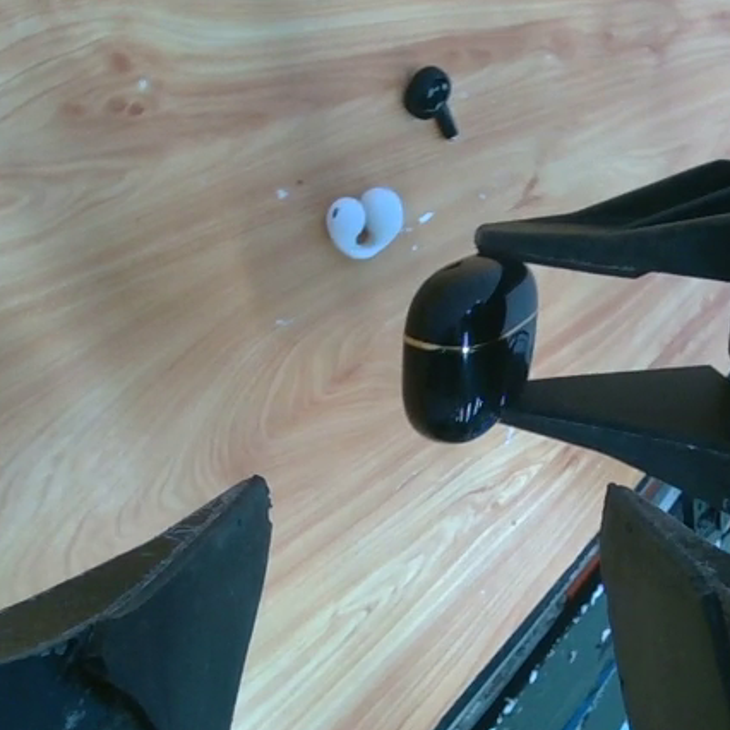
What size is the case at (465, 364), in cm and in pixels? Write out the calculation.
Physical size ≈ 4.6 cm
Opposite edges: (454, 442), (481, 255)
Size in the image = √((481 − 454)² + (442 − 255)²) = 189 px
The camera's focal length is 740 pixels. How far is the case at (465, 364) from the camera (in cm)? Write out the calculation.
Depth = focal length × physical size / size in the image = 740 × 4.6 / 189 = 18.0 cm
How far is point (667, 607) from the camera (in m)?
0.105
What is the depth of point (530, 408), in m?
0.206
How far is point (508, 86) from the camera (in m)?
0.318
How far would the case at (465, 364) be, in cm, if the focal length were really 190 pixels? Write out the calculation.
Depth = focal length × physical size / size in the image = 190 × 4.6 / 189 = 4.6 cm
